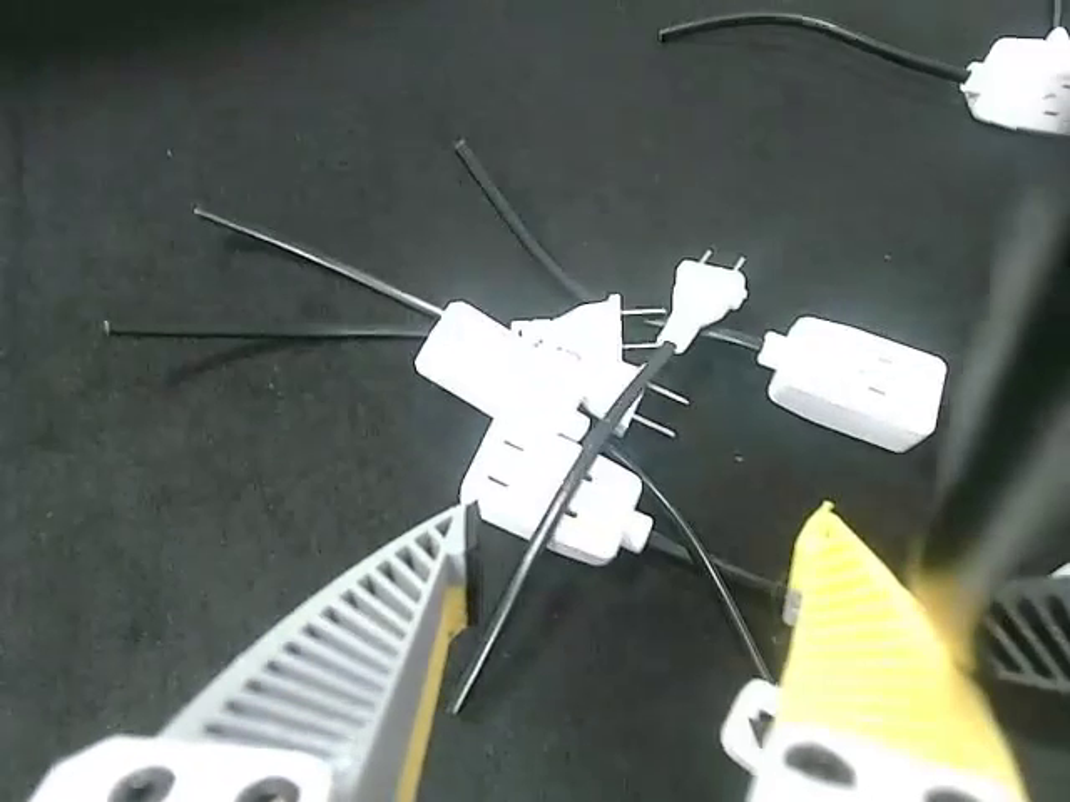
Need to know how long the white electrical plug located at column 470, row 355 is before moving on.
approx. 5.3 centimeters
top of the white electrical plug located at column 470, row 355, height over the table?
approx. 2.1 centimeters
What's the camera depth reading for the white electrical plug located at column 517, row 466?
approx. 22.5 centimeters
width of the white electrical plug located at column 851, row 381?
approx. 3.2 centimeters
